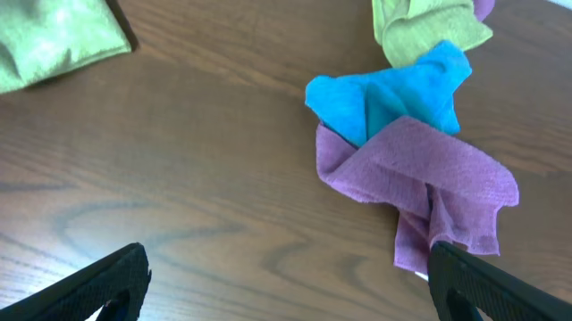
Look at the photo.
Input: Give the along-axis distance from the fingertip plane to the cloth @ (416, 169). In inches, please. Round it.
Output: 9 inches
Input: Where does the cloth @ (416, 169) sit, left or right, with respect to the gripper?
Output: right
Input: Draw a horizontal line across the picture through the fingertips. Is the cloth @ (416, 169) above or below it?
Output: above
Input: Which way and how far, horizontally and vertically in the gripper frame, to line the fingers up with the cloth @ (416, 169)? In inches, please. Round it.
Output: 6 inches right and 3 inches down
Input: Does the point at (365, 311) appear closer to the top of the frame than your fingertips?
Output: no
